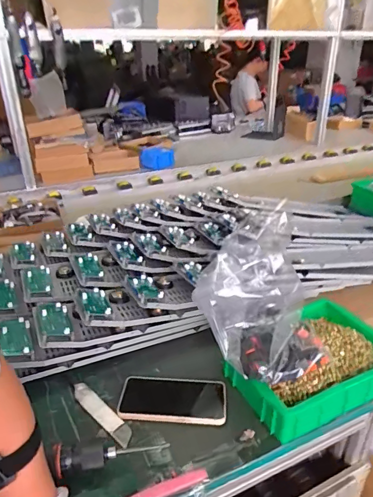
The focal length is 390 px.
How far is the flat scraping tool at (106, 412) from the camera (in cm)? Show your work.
Edges: (73, 384), (129, 441)
Real size parallel to the image plane ≈ 11.7 cm
Size in the image = √((129 − 73)² + (441 − 384)²) = 80 px
Distance = focal length × real size ÷ size in the image = 390 × 11.7 ÷ 80 = 57.0 cm
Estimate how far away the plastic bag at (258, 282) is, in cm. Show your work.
Edges: (249, 216), (294, 380)
Real size parallel to the image plane ≈ 23.4 cm
Size in the image = √((294 − 249)² + (380 − 216)²) = 170 px
Distance = focal length × real size ÷ size in the image = 390 × 23.4 ÷ 170 = 53.7 cm
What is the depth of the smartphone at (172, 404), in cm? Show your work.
Edges: (120, 397), (226, 404)
Real size parallel to the image plane ≈ 16.1 cm
Size in the image = √((226 − 120)² + (404 − 397)²) = 106 px
Distance = focal length × real size ÷ size in the image = 390 × 16.1 ÷ 106 = 59.2 cm
